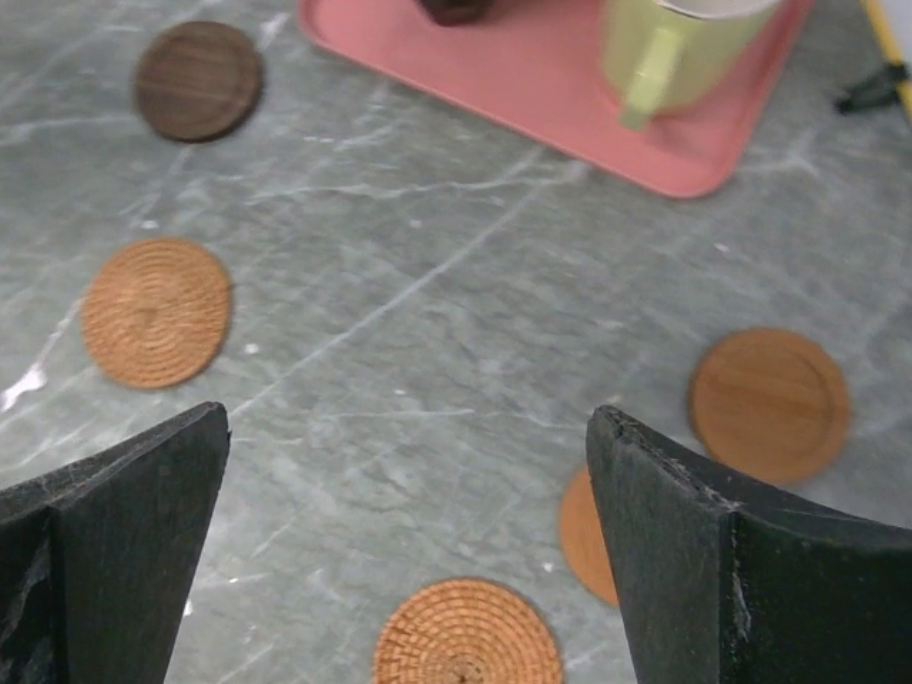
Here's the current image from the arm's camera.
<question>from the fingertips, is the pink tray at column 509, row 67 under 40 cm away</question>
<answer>Yes</answer>
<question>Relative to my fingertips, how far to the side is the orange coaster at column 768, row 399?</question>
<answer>Probably 20.3 cm right.</answer>
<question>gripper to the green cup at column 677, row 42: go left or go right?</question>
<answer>Right for the green cup at column 677, row 42.</answer>
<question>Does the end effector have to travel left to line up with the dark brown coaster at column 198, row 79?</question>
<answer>Yes</answer>
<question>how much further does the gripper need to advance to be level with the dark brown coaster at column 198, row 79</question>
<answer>Something like 32.3 cm.</answer>
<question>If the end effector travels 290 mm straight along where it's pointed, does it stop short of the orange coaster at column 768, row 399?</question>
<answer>No</answer>
